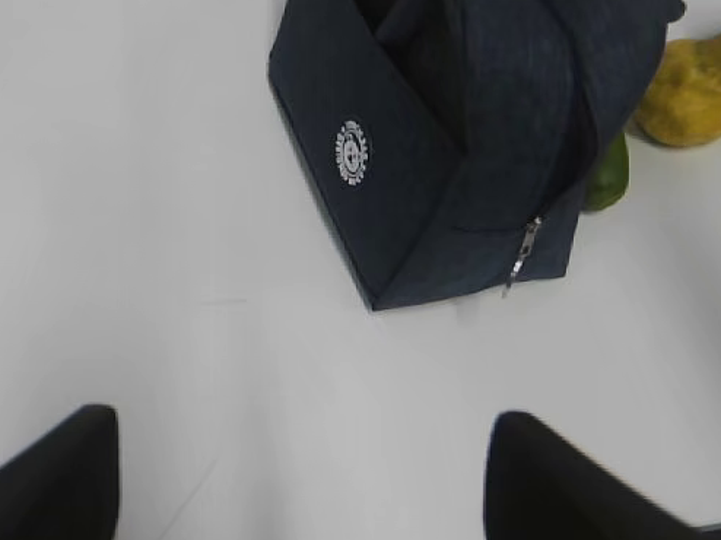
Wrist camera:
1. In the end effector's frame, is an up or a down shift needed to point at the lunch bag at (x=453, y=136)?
up
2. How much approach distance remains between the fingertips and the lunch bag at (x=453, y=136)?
about 3.9 in
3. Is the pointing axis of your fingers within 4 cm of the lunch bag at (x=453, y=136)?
no
